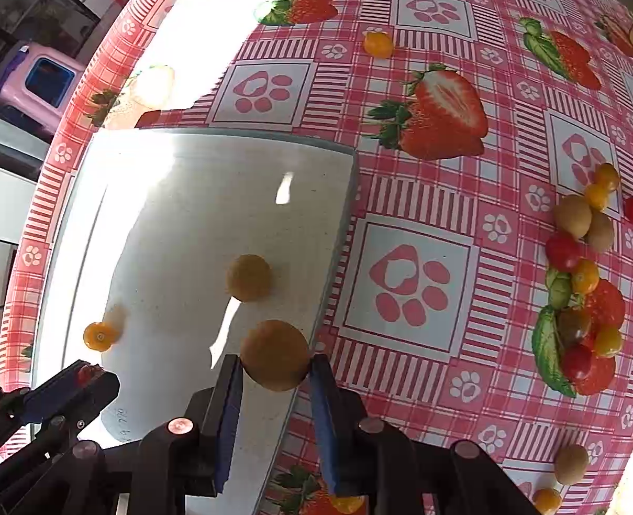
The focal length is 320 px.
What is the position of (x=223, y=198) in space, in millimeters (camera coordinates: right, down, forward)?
(-61, -40, 205)

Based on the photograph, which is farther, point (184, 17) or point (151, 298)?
point (184, 17)

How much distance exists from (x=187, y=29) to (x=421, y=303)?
1.105 feet

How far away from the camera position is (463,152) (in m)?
0.187

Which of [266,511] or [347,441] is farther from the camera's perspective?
[266,511]

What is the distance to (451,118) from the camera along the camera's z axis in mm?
192

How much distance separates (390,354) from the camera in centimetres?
17.2

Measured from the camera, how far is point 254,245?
195mm

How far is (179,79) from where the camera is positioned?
24.4 cm

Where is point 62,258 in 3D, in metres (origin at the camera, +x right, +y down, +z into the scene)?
(-0.200, -0.004, 0.198)

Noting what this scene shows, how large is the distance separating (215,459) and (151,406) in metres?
0.161

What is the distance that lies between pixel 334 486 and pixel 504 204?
0.599 ft

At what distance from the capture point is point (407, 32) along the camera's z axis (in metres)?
0.213

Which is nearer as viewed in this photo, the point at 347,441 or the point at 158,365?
the point at 347,441

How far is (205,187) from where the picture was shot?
210 mm

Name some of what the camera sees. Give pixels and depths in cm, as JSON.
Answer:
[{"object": "glossy strawberry-print counter", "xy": [412, 252], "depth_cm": 18.0}, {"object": "round brownish-orange fruit", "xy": [275, 354], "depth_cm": 11.2}]

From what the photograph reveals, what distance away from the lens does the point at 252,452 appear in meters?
0.170

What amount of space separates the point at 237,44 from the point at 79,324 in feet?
0.921
